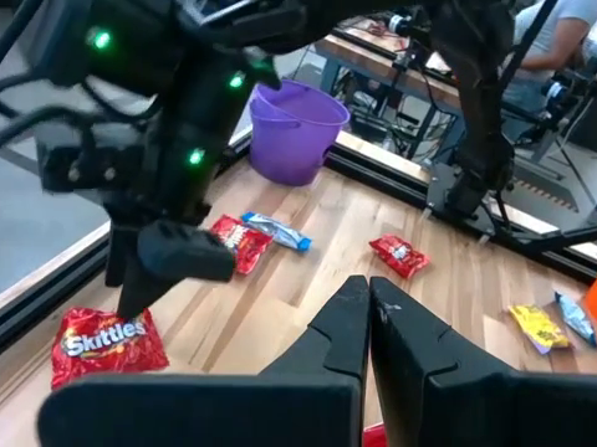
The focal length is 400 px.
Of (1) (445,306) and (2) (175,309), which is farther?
(1) (445,306)

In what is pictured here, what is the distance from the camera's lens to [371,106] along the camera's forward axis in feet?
10.273

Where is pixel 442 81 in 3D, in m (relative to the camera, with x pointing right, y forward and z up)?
(0.590, 1.608, 0.585)

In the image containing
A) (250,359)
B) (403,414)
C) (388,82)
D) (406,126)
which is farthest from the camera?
(406,126)

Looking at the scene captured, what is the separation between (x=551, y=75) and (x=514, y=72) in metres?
0.218

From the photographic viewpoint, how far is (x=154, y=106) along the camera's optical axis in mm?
276

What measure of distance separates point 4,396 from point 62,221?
4.886 ft

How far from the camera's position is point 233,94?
0.270m

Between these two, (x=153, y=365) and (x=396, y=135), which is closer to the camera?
(x=153, y=365)

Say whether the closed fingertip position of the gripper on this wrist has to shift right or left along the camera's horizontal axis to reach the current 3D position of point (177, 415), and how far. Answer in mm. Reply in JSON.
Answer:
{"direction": "left", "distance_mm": 30}

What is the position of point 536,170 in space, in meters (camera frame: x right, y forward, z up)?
(2.306, 3.701, 0.514)

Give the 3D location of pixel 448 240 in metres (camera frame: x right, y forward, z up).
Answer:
(0.243, 0.634, -0.027)

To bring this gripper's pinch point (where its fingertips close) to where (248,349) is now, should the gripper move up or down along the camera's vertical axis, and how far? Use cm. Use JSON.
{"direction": "down", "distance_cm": 9.7}

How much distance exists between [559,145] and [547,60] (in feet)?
9.880

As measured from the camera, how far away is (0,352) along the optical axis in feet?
1.037

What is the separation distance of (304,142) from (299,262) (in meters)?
0.179

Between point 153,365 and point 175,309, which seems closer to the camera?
point 153,365

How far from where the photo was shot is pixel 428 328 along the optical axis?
0.236 feet

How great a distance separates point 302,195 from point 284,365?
55.7 cm

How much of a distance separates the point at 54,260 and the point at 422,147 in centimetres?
295.8

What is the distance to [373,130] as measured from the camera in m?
2.782

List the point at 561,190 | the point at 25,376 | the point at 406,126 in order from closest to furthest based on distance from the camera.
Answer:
the point at 25,376 → the point at 406,126 → the point at 561,190

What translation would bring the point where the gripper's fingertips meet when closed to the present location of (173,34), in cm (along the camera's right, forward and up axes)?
(-9.2, 13.2, 13.0)

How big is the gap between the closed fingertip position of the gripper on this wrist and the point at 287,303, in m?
0.336

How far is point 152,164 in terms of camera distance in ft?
0.902

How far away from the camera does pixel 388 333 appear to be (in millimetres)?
78

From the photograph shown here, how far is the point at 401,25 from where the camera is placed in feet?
4.703
